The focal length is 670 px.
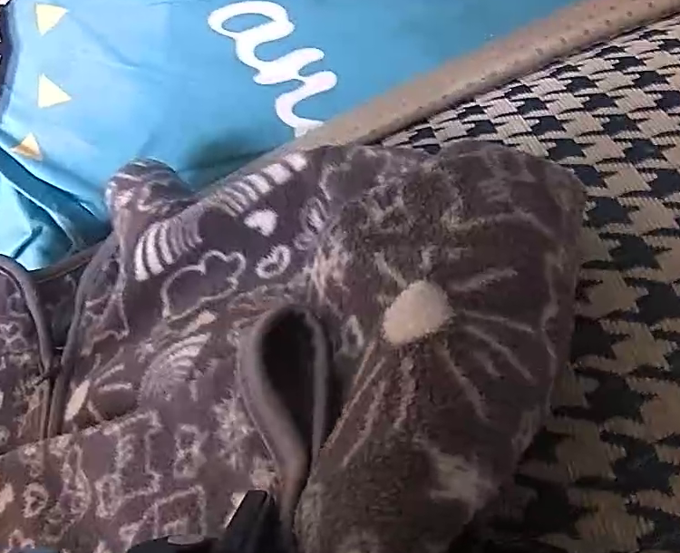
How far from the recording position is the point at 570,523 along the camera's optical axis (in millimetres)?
147

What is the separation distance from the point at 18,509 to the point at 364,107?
24.9 cm

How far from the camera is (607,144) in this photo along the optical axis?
0.235m

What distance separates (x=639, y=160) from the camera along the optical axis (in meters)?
0.221

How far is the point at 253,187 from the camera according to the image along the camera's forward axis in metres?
0.253

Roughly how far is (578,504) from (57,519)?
17.0cm

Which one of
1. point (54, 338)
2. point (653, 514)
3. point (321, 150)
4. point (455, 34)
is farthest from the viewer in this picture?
point (455, 34)

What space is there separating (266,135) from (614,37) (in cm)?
18.8

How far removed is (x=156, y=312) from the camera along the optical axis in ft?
0.894

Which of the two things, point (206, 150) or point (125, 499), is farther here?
point (206, 150)

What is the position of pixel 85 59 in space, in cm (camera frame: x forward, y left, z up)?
(34.6, 14.0, 12.4)

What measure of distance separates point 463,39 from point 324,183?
145mm

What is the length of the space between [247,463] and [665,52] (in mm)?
242

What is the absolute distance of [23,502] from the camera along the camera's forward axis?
219mm

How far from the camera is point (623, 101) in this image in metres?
0.250

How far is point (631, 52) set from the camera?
0.276 metres

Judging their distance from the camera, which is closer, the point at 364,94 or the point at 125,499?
the point at 125,499

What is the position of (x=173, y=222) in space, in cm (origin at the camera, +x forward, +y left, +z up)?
(26.3, 6.6, 2.2)

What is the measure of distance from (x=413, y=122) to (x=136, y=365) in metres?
0.173

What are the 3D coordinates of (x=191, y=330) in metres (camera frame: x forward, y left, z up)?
(0.245, 0.055, -0.019)

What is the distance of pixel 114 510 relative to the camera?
0.201m

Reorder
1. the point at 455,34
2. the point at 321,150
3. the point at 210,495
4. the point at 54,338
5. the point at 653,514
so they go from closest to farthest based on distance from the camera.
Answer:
the point at 653,514 < the point at 210,495 < the point at 321,150 < the point at 54,338 < the point at 455,34

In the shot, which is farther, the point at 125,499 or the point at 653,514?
the point at 125,499
